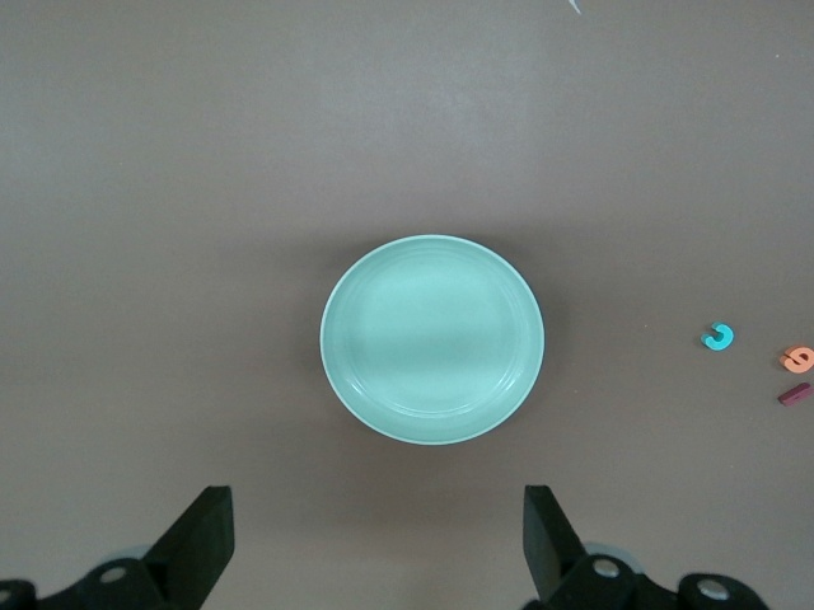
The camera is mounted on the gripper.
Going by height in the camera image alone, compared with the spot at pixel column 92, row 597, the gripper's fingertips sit higher.
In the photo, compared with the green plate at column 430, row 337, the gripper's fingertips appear lower.
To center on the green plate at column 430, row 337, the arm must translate right.
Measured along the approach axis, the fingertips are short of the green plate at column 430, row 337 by 294 millimeters.
